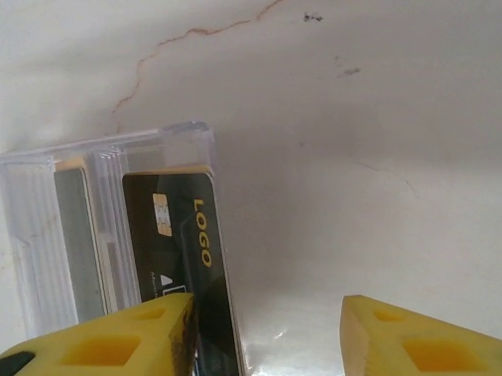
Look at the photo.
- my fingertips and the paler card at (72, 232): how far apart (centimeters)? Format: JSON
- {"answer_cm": 10.2}
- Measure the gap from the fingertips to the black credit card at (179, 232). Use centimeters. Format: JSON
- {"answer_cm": 3.2}
